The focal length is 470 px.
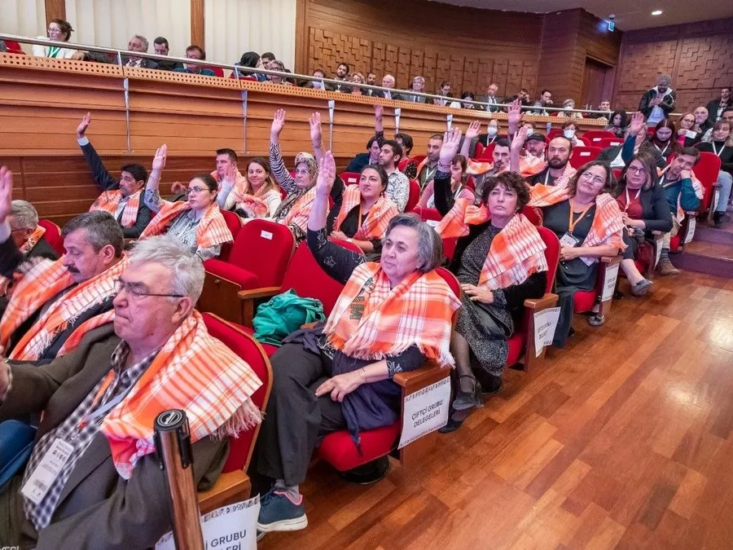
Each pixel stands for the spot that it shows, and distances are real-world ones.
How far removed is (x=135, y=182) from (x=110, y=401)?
2346 mm

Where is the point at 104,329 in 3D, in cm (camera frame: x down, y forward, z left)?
(13, 111, 64)

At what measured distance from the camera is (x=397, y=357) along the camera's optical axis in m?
1.35

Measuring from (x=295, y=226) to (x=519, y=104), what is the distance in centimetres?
183

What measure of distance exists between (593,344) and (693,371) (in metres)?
0.43

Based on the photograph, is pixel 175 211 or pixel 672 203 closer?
pixel 175 211

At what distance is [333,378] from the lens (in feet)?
4.38

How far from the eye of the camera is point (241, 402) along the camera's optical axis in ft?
2.98

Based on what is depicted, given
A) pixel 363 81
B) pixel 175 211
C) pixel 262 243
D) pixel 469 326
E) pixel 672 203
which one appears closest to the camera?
pixel 469 326

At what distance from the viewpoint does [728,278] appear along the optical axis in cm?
382

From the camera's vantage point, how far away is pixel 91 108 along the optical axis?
9.66 ft

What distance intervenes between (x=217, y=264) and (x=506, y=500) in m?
1.48

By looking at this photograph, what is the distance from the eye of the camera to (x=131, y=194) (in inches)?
116

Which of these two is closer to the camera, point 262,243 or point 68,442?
point 68,442

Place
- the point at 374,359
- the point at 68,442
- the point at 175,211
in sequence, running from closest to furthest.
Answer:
the point at 68,442 → the point at 374,359 → the point at 175,211

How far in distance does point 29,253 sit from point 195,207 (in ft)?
3.20

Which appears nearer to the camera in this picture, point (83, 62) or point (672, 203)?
point (83, 62)

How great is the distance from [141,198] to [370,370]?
7.47ft

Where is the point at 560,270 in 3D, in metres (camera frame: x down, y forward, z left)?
(-0.02, 2.43, -0.95)

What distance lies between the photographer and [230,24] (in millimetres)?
5747

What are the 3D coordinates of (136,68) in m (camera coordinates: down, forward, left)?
(-1.40, 3.10, 1.57)

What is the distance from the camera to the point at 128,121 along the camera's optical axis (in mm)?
3115

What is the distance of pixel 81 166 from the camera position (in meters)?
2.97
